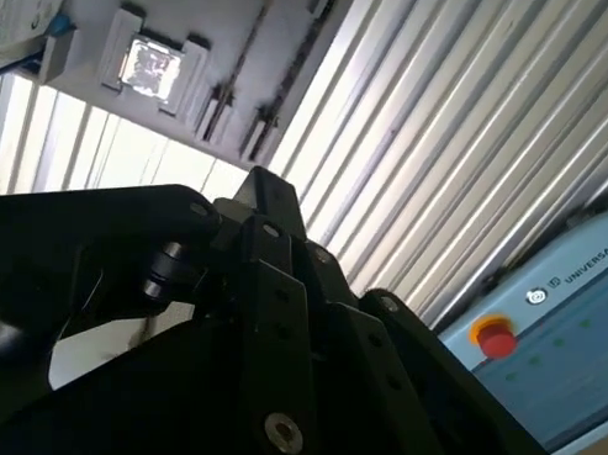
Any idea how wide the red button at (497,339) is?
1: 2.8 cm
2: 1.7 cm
1
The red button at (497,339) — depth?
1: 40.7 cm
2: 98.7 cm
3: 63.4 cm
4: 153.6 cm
1
